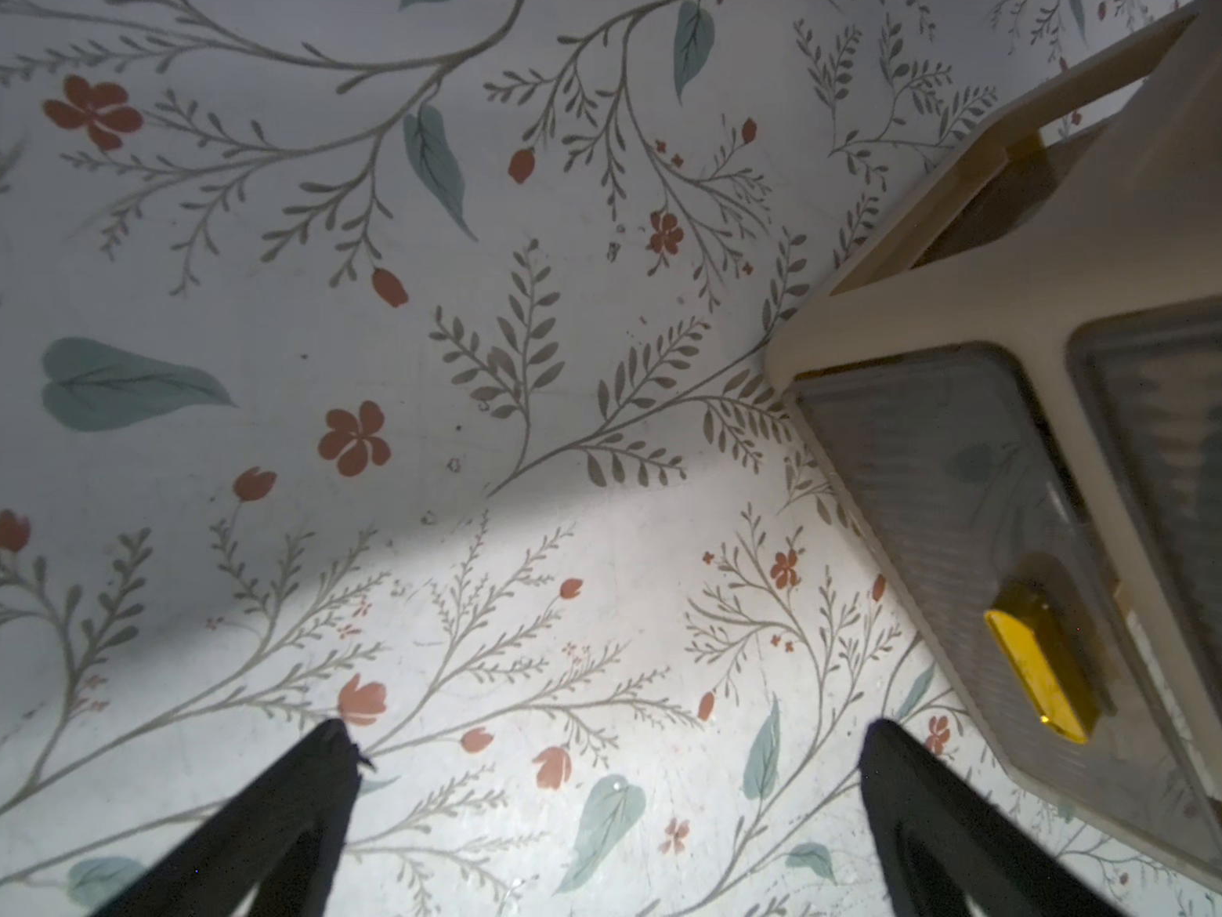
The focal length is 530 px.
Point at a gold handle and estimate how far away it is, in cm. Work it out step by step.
Pixel: (1022, 621)
Opposite edges: (1019, 678), (1069, 651)
Size in the image = sqrt((1069 - 1019)^2 + (678 - 651)^2) = 57 px
Actual size: about 1.5 cm
Distance from the camera = focal length * actual size / size in the image = 530 * 1.5 / 57 = 13.9 cm
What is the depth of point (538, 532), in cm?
14.9
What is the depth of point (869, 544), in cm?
19.0
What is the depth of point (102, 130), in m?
0.111
